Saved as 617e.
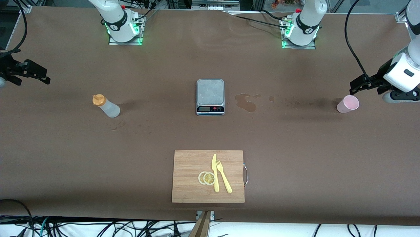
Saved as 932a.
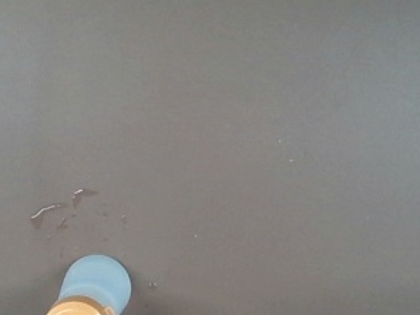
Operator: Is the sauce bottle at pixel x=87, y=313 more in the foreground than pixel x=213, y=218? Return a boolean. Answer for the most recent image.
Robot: True
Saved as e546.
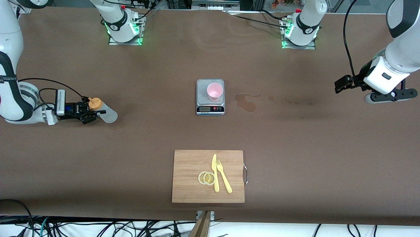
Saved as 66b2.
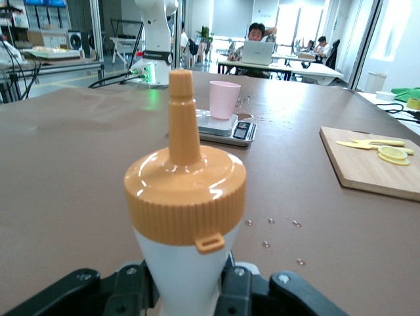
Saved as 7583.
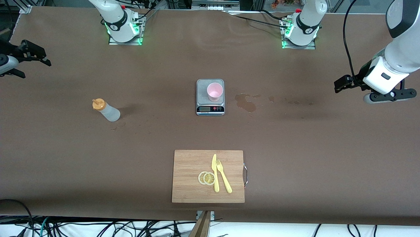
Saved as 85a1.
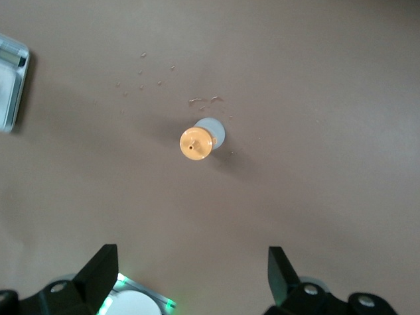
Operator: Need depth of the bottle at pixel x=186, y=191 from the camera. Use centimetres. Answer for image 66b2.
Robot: About 8.6 centimetres from the camera.
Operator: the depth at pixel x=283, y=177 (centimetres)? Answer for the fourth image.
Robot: The depth is 47.0 centimetres.
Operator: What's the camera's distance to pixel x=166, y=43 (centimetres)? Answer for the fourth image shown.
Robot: Depth: 110.7 centimetres.
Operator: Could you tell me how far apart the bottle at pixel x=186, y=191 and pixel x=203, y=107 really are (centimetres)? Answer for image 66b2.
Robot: Somewhere around 81.5 centimetres.
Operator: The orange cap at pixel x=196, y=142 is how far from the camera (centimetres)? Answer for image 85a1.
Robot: About 41.1 centimetres from the camera.
